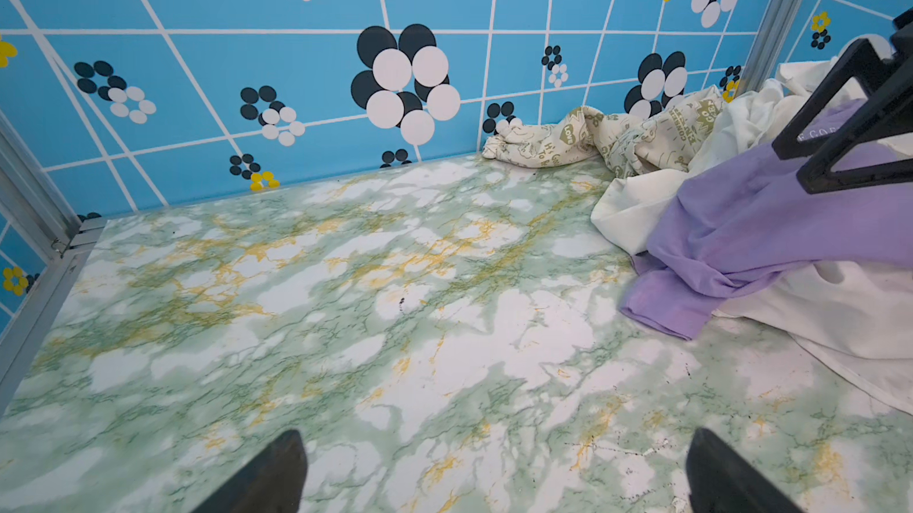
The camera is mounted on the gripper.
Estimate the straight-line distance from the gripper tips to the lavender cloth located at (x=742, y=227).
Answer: 0.363 metres
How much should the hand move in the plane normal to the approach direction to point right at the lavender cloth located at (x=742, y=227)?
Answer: right by 0.238 metres; down by 0.078 metres
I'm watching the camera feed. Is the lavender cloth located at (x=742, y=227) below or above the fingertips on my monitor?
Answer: above
